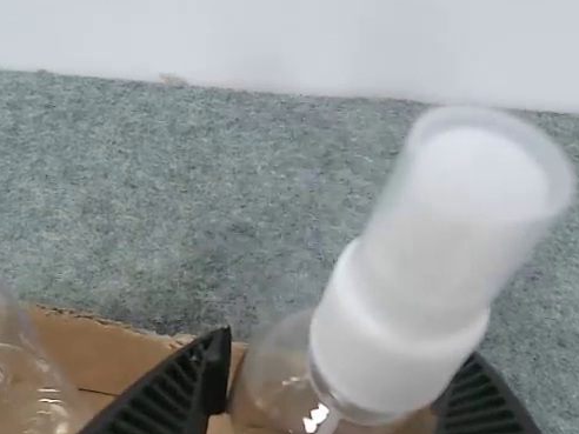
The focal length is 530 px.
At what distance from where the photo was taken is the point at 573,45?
360 mm

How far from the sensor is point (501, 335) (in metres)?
0.28

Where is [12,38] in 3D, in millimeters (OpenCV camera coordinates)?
(-194, -125, 380)

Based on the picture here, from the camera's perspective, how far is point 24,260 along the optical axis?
0.30 metres

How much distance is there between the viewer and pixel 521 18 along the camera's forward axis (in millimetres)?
349

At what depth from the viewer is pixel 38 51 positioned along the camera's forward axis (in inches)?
15.25

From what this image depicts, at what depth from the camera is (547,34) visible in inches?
14.05

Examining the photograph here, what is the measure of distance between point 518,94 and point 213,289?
26.7 centimetres

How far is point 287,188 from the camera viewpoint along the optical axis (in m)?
0.35

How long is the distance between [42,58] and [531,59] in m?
0.34

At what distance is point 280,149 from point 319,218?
0.06 metres

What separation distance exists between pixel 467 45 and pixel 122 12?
9.22 inches

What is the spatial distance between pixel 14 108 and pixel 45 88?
2.6cm

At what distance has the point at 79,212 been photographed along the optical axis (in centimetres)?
32.7

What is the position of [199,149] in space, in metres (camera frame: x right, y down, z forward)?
(-0.062, -0.046, 0.368)

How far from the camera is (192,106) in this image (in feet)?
1.28

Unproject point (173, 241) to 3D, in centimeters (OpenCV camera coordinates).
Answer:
(-7.0, 1.5, 31.9)

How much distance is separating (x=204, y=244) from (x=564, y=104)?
0.930 ft
